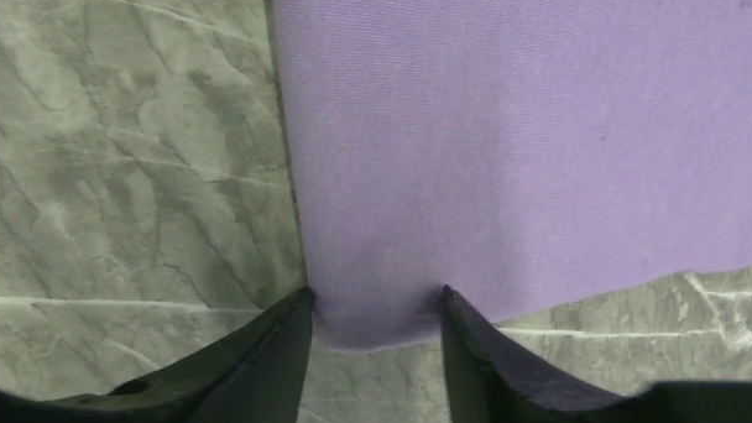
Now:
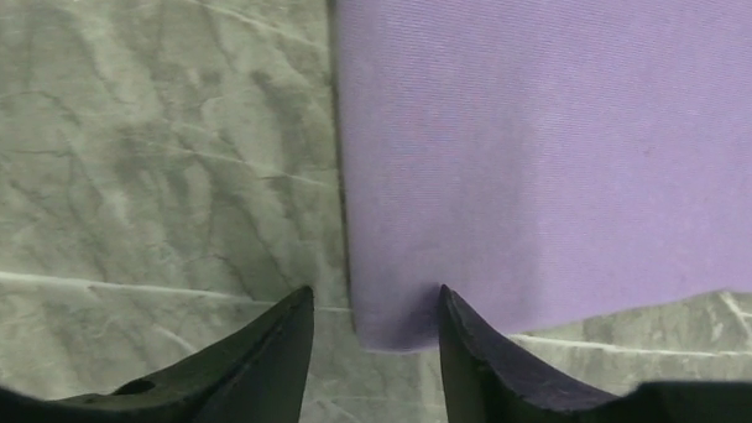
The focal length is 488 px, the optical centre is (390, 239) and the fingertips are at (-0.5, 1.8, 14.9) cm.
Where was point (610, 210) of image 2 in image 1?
[569, 198]
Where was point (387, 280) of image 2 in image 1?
[346, 279]
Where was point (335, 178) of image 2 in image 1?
[286, 179]
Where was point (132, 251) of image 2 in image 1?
[76, 265]
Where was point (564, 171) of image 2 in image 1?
[521, 161]
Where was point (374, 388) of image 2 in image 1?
[342, 389]
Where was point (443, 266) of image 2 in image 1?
[404, 262]
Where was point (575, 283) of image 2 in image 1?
[540, 272]
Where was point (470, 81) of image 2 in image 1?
[418, 73]
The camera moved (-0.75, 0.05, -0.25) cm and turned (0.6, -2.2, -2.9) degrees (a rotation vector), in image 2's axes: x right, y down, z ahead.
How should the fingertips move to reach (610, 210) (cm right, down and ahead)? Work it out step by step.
Same point in image 1: (569, 198)
Lens distortion: small
With the camera's turn undone = (569, 198) rotated by (-0.6, 2.2, 2.9) degrees = (592, 212)
Disparity in x = 592 - 610 = -18 px
Pixels from centre = 592 - 390 = 202 px
Depth = (focal length * move right - pixels from centre * move ahead) / disparity = (488 * (-0.75) - 202 * (-0.25)) / (-18) = (-366 - (-50.5)) / (-18) = -315.5 / (-18) = 17.5 cm
Right of the camera = (x - centre x) * depth / focal length = (610 - 390) * 17.5 / 488 = 7.9 cm
Down from the camera = (y - centre y) * depth / focal length = (210 - 239) * 17.5 / 488 = -1.0 cm
Offset = (right, down, depth) - fingertips = (7.9, -1.0, 17.5) - (-0.5, 1.8, 14.9) = (8.4, -2.8, 2.6) cm
Between the fingers? no
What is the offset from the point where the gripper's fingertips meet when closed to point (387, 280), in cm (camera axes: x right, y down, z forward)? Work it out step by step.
Same point in image 1: (346, 279)
Lens distortion: small
With the camera's turn undone = (346, 279) rotated by (-0.6, 2.2, 2.9) degrees = (363, 282)
Disparity in x = 363 - 387 = -24 px
Pixels from centre = 363 - 390 = -27 px
Depth = (focal length * move right - pixels from centre * move ahead) / disparity = (488 * (-0.75) - (-27) * (-0.25)) / (-24) = (-366 - 6.75) / (-24) = -372.75 / (-24) = 15.5 cm
Right of the camera = (x - centre x) * depth / focal length = (387 - 390) * 15.5 / 488 = -0.1 cm
Down from the camera = (y - centre y) * depth / focal length = (280 - 239) * 15.5 / 488 = 1.3 cm
Offset = (right, down, depth) - fingertips = (-0.1, 1.3, 15.5) - (-0.5, 1.8, 14.9) = (0.4, -0.5, 0.6) cm
Between the fingers? maybe
